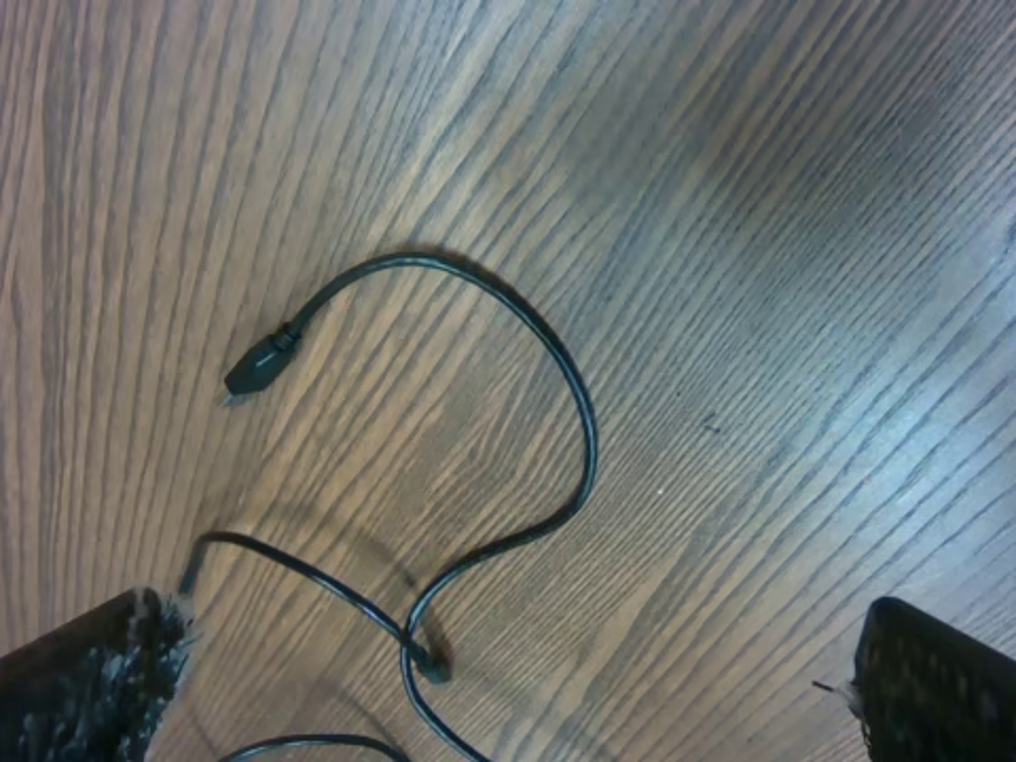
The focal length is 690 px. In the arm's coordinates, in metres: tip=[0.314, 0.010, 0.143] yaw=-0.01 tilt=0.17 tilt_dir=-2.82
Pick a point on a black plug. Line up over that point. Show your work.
Black plug: at (263, 363)
Spot straight below the gripper: (604, 270)
Error right in the picture: about -0.131 m
Error up in the picture: about -0.045 m
Picture right, in the arm's axes = (cos(yaw), sin(yaw)) = (cos(-0.01), sin(-0.01)) = (1.000, -0.010)
Picture up, in the arm's axes = (-sin(yaw), cos(yaw)) = (0.010, 1.000)
Move = error right * picture right + error up * picture up = -0.131 * (1.000, -0.010) + (-0.045) * (0.010, 1.000) = (-0.131, -0.044) m
Target = tip + move = (0.314, 0.010) + (-0.131, -0.044) = (0.183, -0.034) m
Length of the move = sqrt((-0.131)^2 + (-0.044)^2) = 0.138 m
Already lined up (within 0.02 m)? 0.138 >= 0.02, so no
